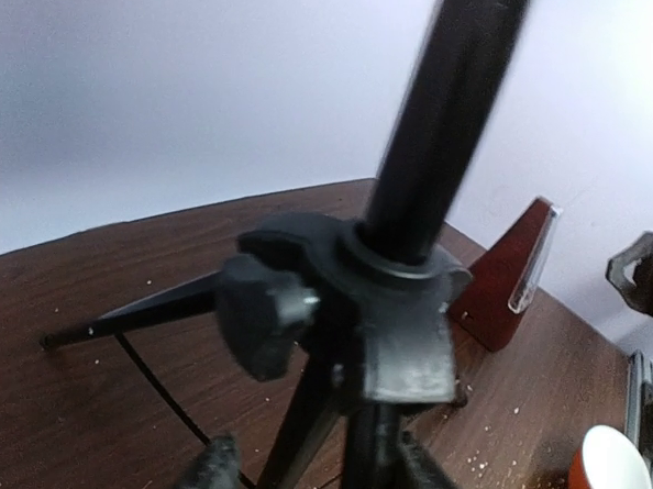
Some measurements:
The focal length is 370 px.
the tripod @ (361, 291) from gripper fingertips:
5.1 cm.
